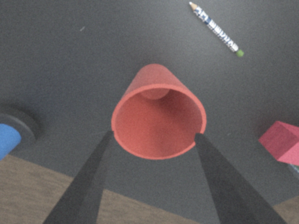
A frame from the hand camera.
Query: Report the depth value at the cup near 157,115. Report lengths in centimetres.
Result: 20
Query: What's the distance to the surface at 10,154 from the camera position? Report lengths in centimetres.
Result: 30
Query: From the camera's point of view, is the pencil near 216,29 or the surface at 218,148 farther away?
Result: surface at 218,148
Query: Estimate how far from the lens the surface at 97,117 is. Report lengths in centimetres.
Result: 26
Query: Would the surface at 288,53 be more than 10 centimeters from the camera in this shot? Reply YES or NO.
Result: YES.
Query: What's the camera depth reading for the block near 283,142? Report lengths in centimetres.
Result: 25
